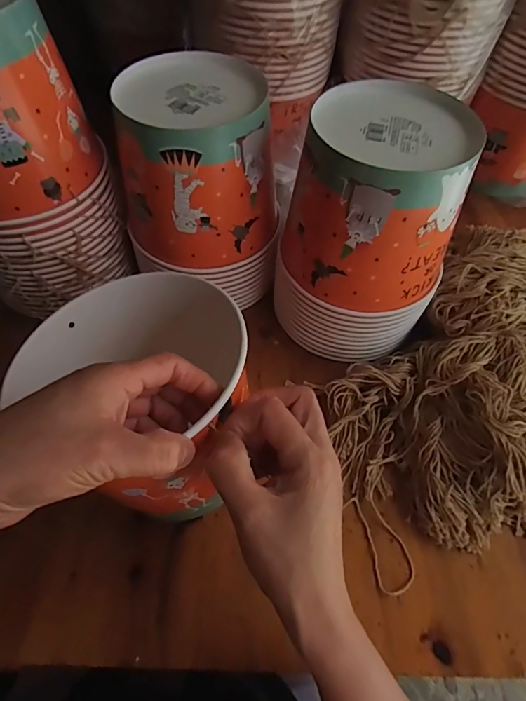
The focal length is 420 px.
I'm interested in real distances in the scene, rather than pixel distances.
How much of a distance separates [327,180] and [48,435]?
0.822ft

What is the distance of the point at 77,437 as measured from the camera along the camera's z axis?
0.187m

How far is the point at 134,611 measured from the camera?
1.069ft

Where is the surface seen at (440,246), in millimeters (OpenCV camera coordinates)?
(148, -86, 350)

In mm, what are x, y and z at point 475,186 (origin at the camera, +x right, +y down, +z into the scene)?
(305, -235, 606)

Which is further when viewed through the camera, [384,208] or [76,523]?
[76,523]

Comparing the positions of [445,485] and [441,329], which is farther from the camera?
[441,329]

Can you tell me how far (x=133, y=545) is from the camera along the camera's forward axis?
34.7cm

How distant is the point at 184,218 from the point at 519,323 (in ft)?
1.081

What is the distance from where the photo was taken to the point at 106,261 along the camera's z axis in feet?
1.479

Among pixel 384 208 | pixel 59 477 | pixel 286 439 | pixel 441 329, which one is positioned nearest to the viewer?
pixel 59 477

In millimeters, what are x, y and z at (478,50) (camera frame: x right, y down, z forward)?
(228, -316, 445)

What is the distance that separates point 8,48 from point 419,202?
304 millimetres

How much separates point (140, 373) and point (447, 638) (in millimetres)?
303

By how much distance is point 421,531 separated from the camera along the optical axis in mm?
359

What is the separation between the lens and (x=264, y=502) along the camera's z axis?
0.720 feet

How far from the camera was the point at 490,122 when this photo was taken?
537mm

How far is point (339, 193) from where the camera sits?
12.21 inches

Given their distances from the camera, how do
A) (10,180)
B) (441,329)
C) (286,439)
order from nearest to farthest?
(286,439)
(10,180)
(441,329)

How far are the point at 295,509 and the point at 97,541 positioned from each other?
0.215 m

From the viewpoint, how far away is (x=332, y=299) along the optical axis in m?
0.382

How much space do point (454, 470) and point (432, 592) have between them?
0.321ft

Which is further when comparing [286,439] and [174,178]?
[174,178]
